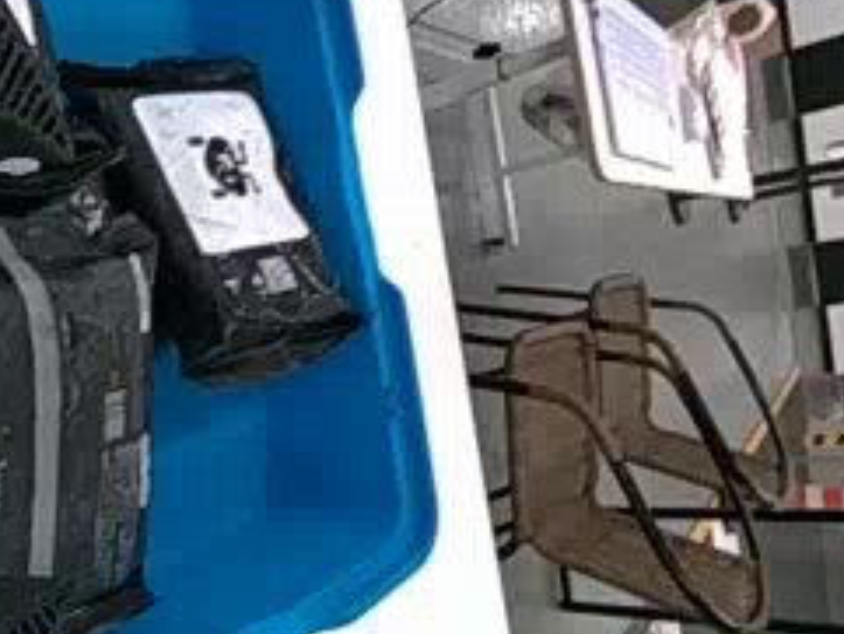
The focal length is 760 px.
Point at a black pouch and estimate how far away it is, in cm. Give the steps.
Position in the image: (257, 313)
Opposite edges: (149, 64), (281, 373)
Span in the image = sqrt((281 - 149)^2 + (373 - 64)^2) = 336 px
True span ≈ 12.6 cm
Distance = focal length * true span / span in the image = 760 * 12.6 / 336 = 28.5 cm
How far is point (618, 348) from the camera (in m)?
1.729
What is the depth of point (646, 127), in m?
1.135
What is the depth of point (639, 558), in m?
1.387
